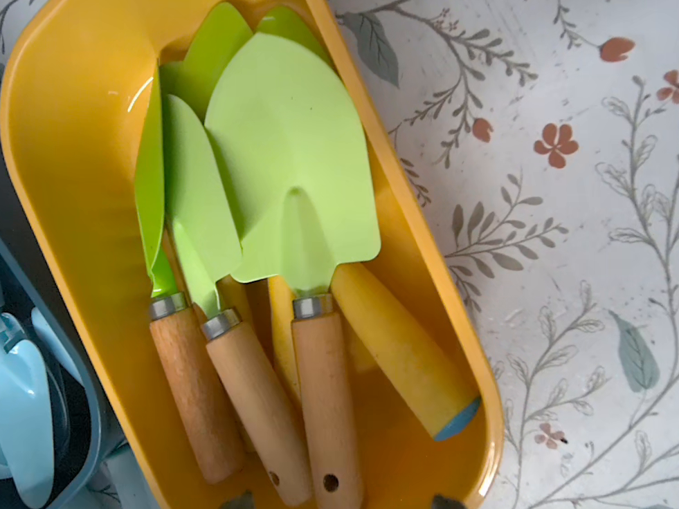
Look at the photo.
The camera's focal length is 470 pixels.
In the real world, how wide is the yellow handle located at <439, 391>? Just about 2.3 cm.
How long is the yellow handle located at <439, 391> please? About 7.7 cm.
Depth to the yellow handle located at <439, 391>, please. 17.8 cm from the camera.
